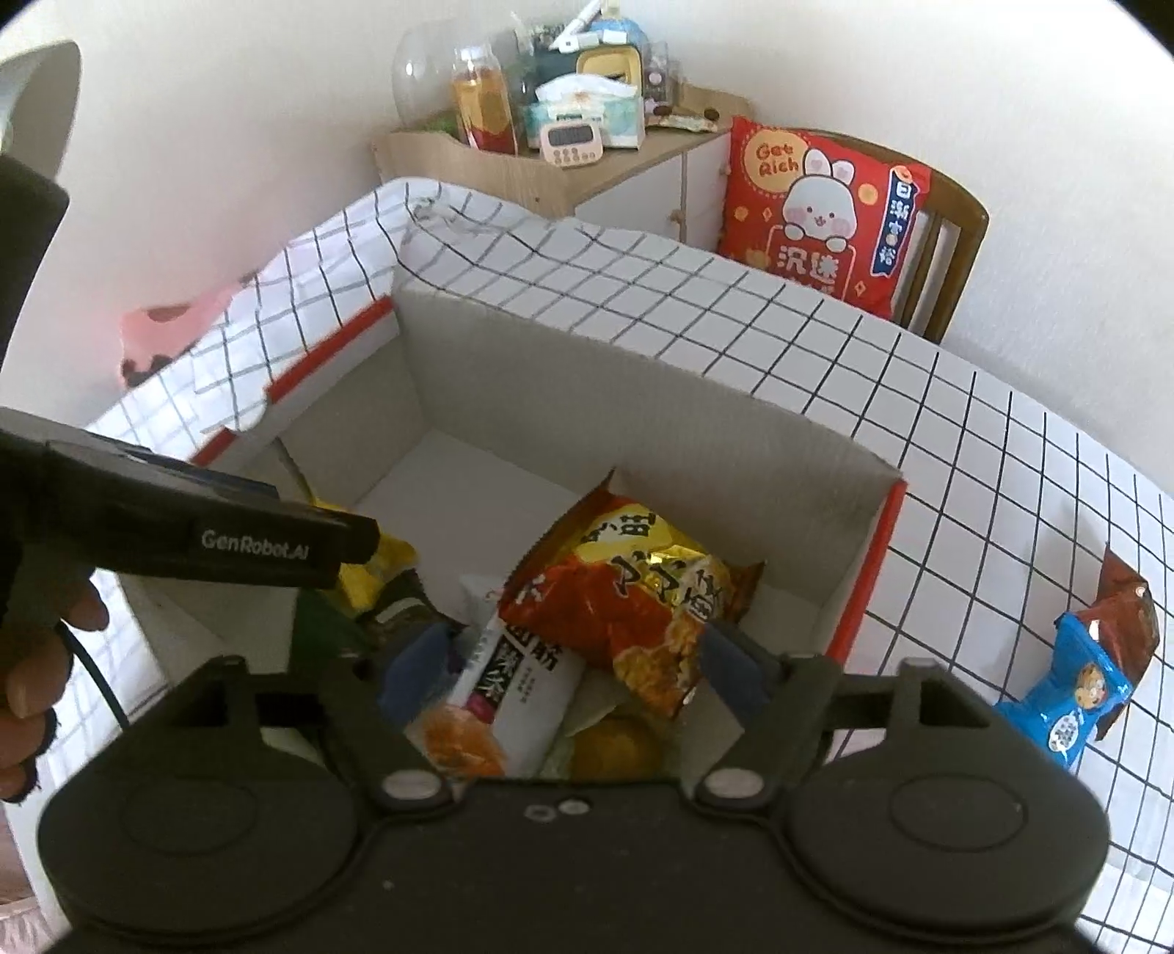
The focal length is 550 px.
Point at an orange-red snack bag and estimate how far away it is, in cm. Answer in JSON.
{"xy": [617, 588], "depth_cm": 21.0}
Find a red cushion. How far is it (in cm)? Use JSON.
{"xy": [817, 213], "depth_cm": 74.9}
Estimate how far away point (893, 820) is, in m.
0.04
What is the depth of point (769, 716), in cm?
7.1
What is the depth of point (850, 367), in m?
0.37
